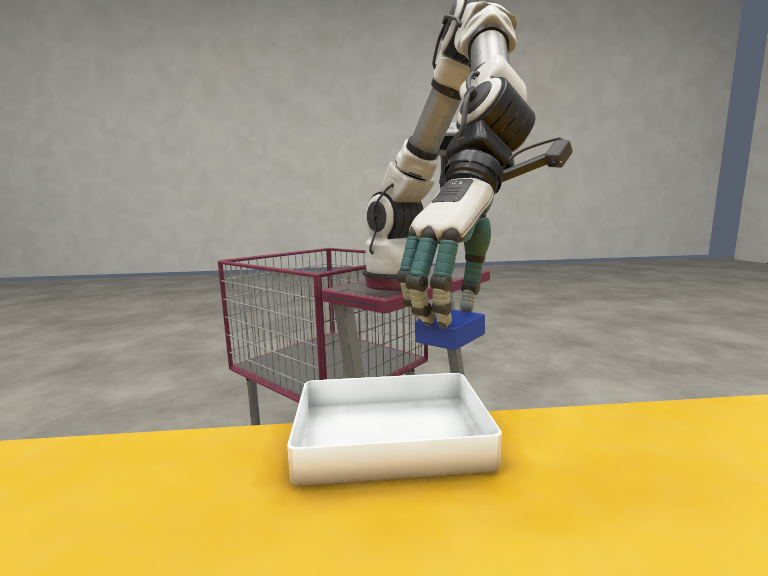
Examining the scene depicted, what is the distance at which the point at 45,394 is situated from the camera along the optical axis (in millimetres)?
2397

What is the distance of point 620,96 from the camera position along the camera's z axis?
7.524 metres

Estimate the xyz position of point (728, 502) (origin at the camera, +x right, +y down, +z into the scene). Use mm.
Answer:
(319, 198, 363)

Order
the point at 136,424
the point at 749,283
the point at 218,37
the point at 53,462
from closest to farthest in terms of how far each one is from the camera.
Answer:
the point at 53,462
the point at 136,424
the point at 749,283
the point at 218,37

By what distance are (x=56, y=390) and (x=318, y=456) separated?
9.499 ft

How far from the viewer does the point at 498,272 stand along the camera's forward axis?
21.611 ft

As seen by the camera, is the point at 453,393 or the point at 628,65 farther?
the point at 628,65

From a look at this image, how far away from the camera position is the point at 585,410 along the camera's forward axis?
533 mm

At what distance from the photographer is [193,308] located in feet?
14.857

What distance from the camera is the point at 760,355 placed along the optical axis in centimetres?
275.2

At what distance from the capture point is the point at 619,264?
7175 mm

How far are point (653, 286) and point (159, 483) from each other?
608.3 cm

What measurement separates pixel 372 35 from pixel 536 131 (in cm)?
351.0

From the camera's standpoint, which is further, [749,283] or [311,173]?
[311,173]

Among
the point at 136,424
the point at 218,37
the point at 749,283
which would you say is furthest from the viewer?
the point at 218,37

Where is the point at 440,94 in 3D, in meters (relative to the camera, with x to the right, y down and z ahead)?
(0.113, -0.387, 0.785)

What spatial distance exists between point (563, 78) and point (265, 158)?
5.776m

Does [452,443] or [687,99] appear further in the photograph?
[687,99]

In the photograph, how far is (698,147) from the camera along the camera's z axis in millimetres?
7829

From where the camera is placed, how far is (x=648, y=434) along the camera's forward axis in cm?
47.4

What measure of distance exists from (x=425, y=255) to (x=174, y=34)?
8527mm

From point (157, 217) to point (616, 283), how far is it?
7757 mm

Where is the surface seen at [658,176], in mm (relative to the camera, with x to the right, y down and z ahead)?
(5509, -2238, 7878)
